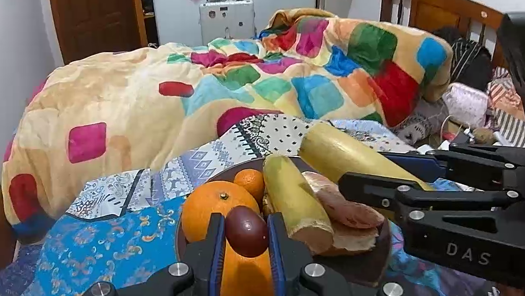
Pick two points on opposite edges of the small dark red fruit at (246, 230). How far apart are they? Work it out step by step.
Actual size ~ 2.4 cm
Edge pixels: (245, 206), (248, 257)
Apparent size = sqrt((248 - 245)**2 + (257 - 206)**2) = 51 px
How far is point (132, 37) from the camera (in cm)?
208.8
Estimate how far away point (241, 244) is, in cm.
10.9
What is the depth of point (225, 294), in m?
0.14
